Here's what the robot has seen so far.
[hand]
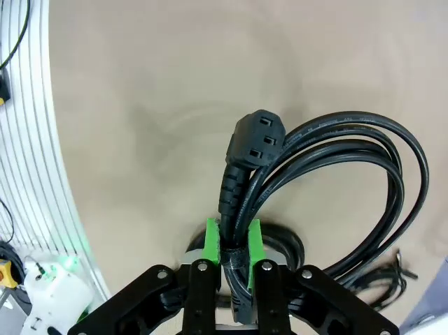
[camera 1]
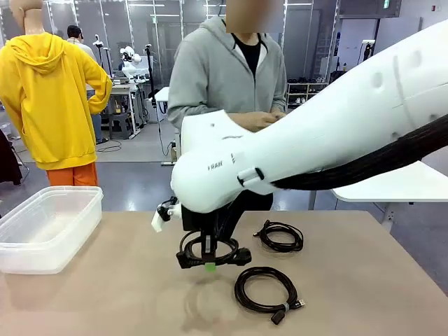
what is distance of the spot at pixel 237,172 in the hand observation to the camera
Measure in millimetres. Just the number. 120
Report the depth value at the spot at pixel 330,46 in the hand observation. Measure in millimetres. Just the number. 192
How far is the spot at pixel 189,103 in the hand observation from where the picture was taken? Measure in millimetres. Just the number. 218
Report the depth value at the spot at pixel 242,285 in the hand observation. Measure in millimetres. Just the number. 149
